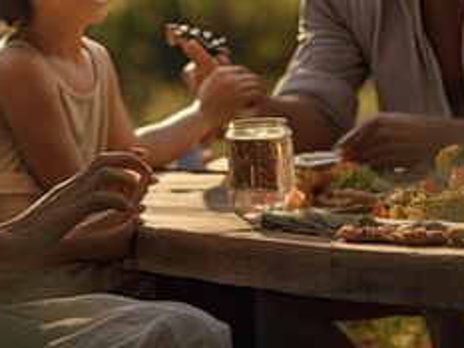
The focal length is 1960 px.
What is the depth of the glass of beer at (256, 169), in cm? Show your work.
Edge pixels: (252, 117), (256, 219)
Actual size ≈ 20.9 cm
Size in pixels = √((256 - 252)² + (219 - 117)²) = 102 px
Depth = focal length × actual size / size in pixels = 1960 × 20.9 / 102 = 401.6 cm
